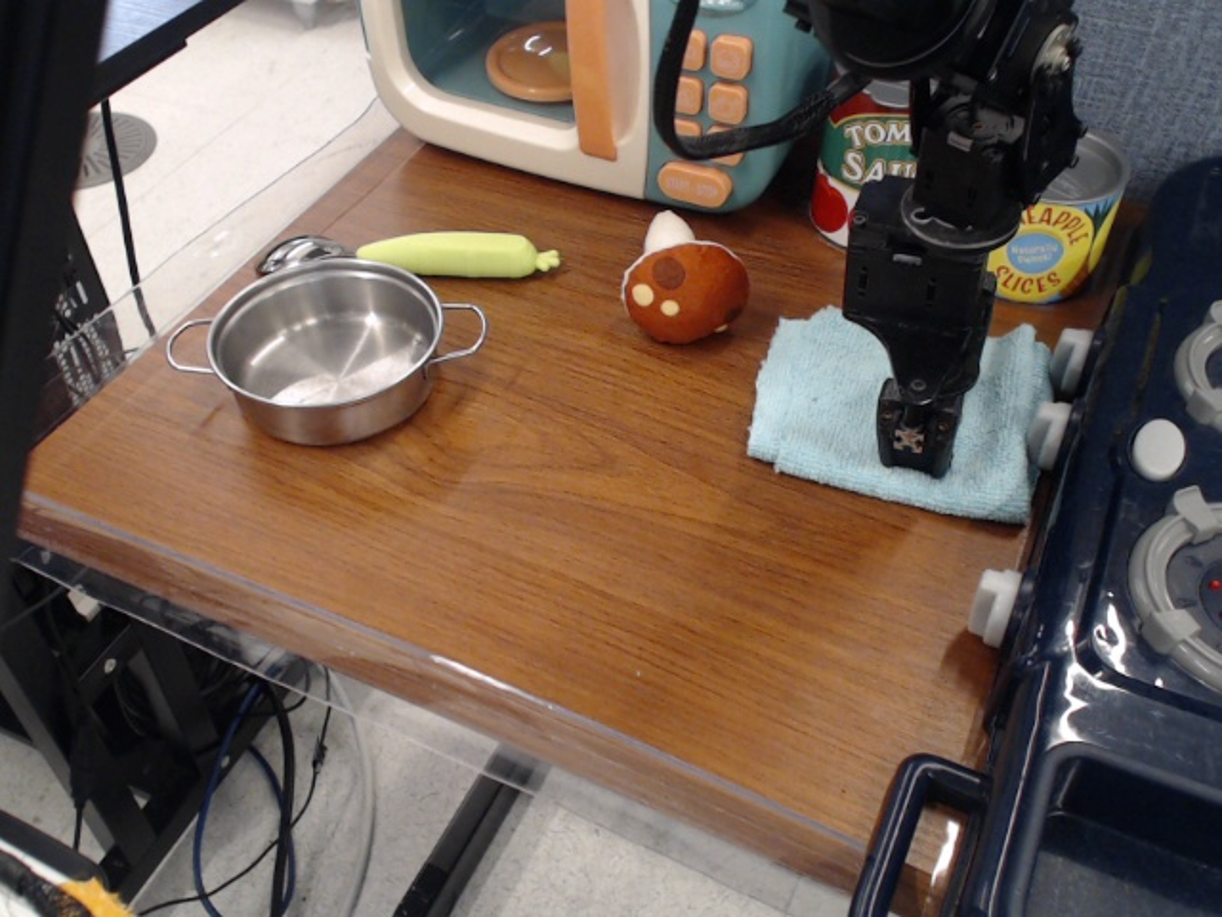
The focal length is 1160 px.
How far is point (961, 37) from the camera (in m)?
0.28
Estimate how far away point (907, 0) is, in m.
0.26
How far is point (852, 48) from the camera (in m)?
0.29
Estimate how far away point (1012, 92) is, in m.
0.33
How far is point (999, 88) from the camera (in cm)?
32.6
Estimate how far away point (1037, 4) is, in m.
0.32
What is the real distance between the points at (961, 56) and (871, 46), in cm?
2.2
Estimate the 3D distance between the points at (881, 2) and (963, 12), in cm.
3.2
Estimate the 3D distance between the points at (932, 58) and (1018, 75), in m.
0.06
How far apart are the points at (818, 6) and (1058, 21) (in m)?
0.10
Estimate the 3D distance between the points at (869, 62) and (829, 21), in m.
0.02
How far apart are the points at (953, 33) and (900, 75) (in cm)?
1.6
